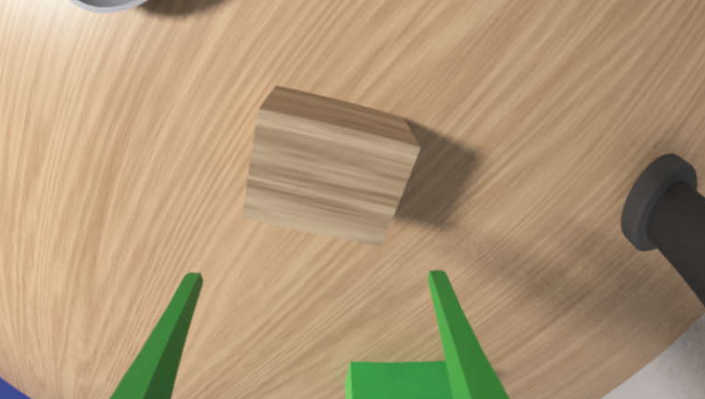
Which has the larger depth value, the block at column 327, row 166 or point column 426, row 196?

point column 426, row 196

How far back from the lens is point column 78, row 227 in inches? Number only.

8.3

Need depth of point column 331, row 39 from the camera. Use inches. Number only.

6.3

Is point column 435, row 67 less than 10 inches away from where the picture was taken? (Y/N)

Y.

Tell me the distance from the viewpoint to point column 526, row 238. Use inches. Number only.

9.1

In this picture, how far from the camera is point column 349, row 295 in inches? Number only.

9.9

distance point column 331, row 39 and the block at column 327, row 166
Use inches. Number only.

2.6

What's the camera depth reading for point column 688, row 33 in inches? Number only.

5.7

